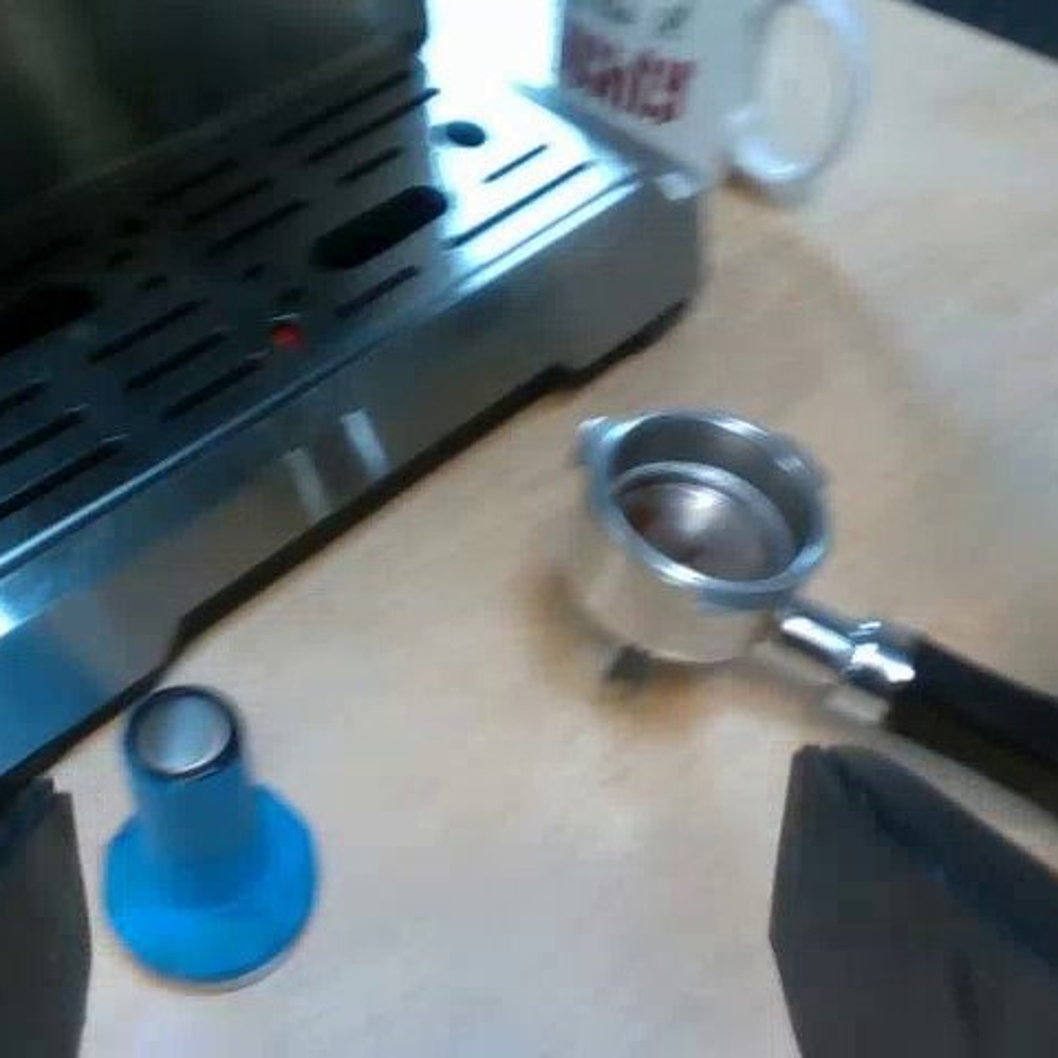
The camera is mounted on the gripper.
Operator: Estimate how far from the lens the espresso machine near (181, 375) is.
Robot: roughly 36.0 cm
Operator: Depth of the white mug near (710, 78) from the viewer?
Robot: roughly 48.5 cm
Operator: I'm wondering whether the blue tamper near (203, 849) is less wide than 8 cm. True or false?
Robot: true
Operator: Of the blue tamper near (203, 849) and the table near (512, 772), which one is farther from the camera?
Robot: the table
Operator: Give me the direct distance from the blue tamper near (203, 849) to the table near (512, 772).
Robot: roughly 9.6 cm
